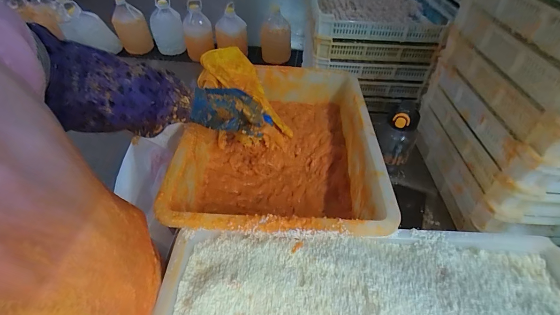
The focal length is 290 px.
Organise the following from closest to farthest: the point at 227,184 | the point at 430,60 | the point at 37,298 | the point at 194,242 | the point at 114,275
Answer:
1. the point at 37,298
2. the point at 114,275
3. the point at 194,242
4. the point at 227,184
5. the point at 430,60

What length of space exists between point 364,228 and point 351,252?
2.03 inches

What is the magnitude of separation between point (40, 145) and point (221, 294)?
0.284 meters

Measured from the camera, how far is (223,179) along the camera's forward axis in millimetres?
672

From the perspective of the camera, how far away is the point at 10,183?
0.201 metres

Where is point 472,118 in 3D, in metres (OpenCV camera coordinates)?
(0.436, -0.088, 0.664)

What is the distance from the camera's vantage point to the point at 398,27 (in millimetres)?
991

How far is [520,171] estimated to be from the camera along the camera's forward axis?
49.2cm

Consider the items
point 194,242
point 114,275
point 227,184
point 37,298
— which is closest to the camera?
point 37,298

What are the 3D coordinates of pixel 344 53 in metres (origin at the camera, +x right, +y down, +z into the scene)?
(0.225, -0.364, 1.018)

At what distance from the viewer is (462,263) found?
439mm

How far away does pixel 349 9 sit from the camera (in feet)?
4.150

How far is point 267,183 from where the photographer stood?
2.245ft

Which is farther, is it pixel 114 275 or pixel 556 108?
pixel 556 108

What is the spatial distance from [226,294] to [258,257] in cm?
6.5

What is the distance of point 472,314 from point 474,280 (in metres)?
0.075

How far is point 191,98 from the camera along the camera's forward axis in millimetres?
499

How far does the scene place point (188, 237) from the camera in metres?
0.452

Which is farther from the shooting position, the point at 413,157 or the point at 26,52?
the point at 413,157

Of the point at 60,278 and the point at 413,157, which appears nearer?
the point at 60,278

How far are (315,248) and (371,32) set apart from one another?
2.807 ft

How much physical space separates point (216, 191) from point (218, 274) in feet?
0.826

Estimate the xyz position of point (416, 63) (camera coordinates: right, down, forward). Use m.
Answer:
(0.494, -0.343, 1.060)
